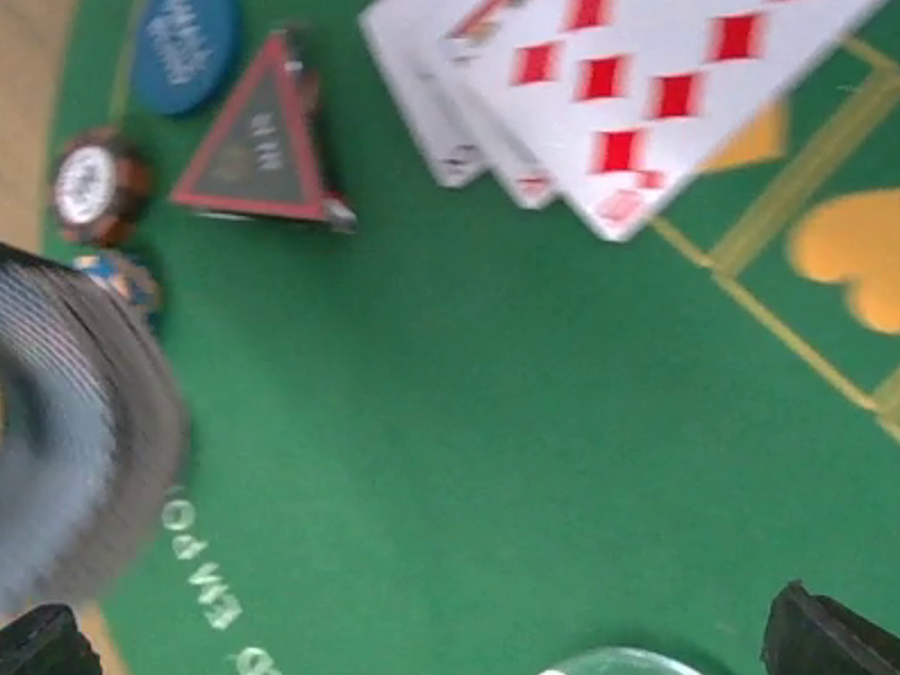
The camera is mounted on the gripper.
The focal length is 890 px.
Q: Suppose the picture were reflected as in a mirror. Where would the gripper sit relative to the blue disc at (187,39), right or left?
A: left
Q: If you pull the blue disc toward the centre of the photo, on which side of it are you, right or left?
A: right
